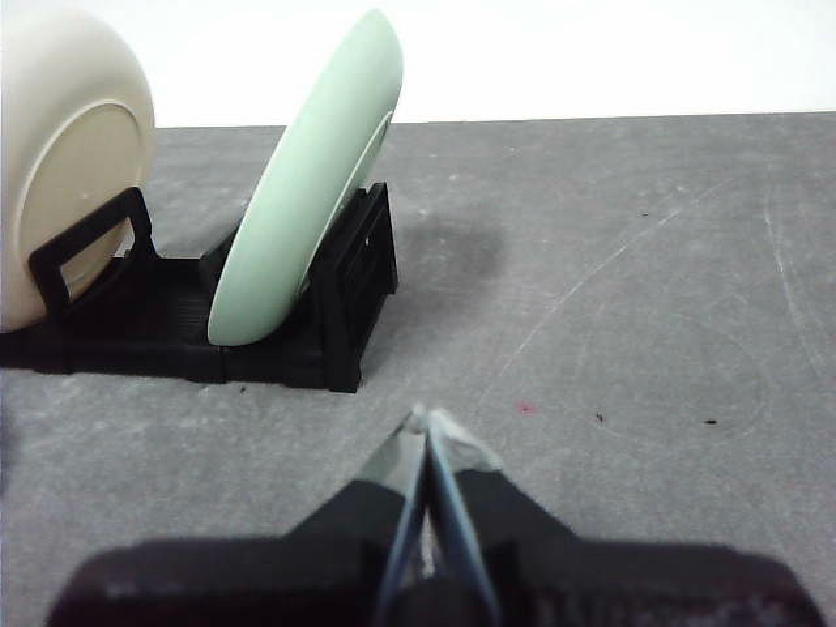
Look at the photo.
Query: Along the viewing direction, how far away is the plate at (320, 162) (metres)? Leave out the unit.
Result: 0.244
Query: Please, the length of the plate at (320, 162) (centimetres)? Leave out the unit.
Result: 17.2
